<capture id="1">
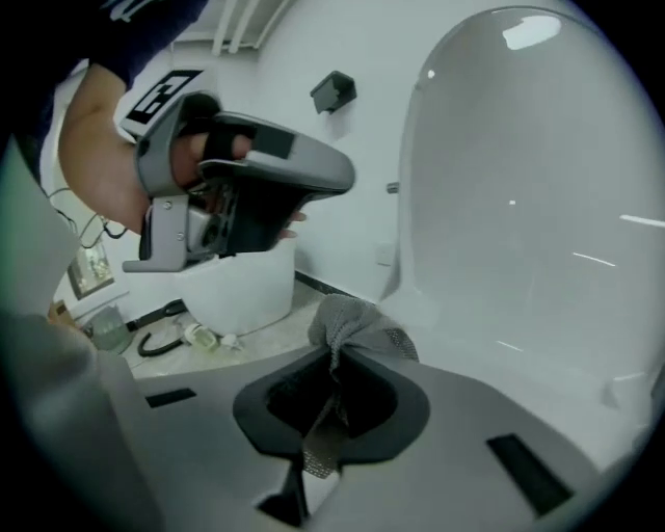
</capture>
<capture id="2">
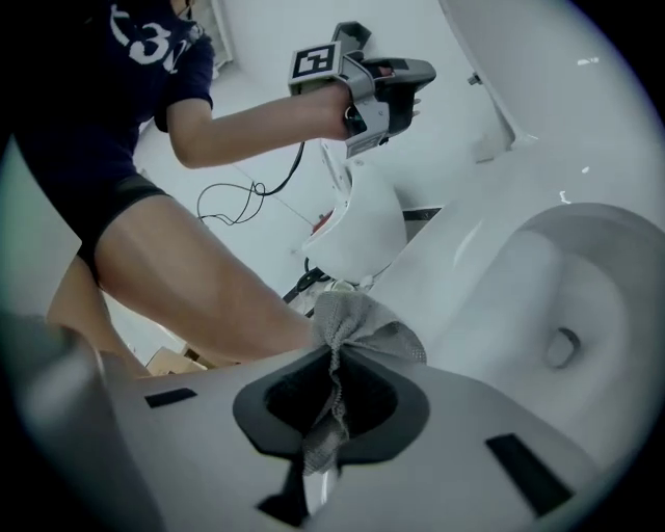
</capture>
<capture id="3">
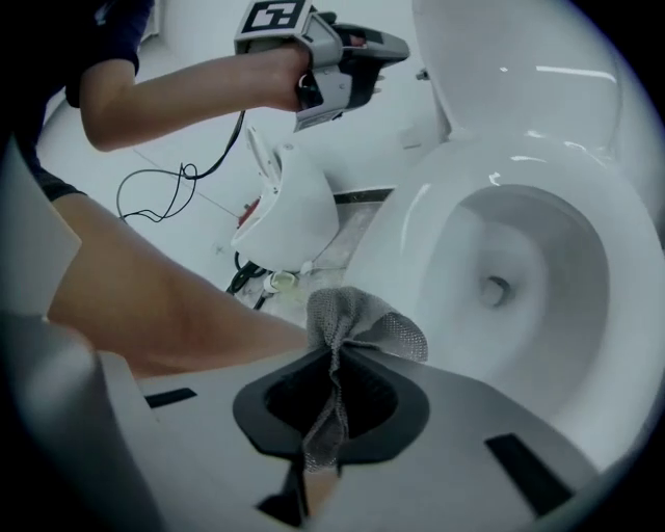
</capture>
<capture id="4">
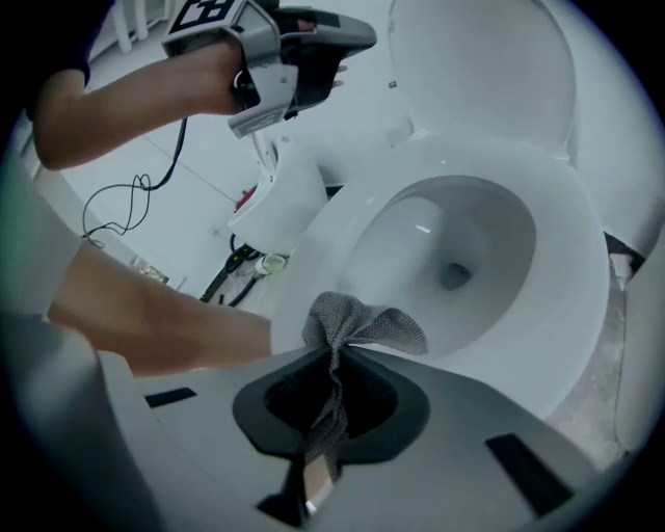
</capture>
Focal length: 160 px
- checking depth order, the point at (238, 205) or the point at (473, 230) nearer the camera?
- The point at (473, 230).
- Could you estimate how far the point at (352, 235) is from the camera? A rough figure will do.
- 23 cm.
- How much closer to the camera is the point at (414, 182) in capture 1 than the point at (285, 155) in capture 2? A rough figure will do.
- 114 cm.
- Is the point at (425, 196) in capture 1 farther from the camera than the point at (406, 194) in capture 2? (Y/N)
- N.
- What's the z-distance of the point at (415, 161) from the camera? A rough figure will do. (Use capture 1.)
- 15 cm.
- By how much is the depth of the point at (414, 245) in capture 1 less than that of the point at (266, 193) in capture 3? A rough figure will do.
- 76 cm.
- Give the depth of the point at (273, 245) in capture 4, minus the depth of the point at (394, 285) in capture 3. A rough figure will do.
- 78 cm.
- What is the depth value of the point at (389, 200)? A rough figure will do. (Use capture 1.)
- 55 cm.
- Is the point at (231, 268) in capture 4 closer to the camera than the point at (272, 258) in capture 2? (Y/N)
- Y.
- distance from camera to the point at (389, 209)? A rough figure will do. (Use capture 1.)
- 56 cm.
